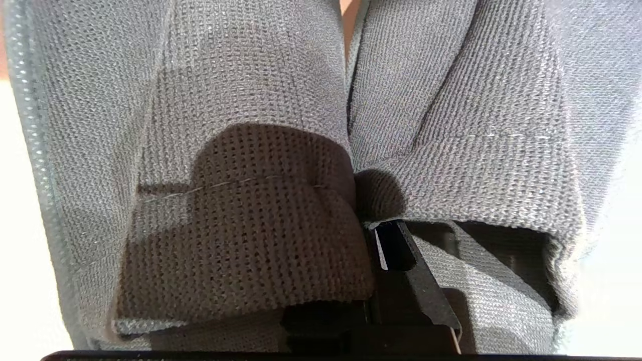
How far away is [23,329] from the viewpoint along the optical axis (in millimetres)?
211

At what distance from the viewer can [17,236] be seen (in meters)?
0.208
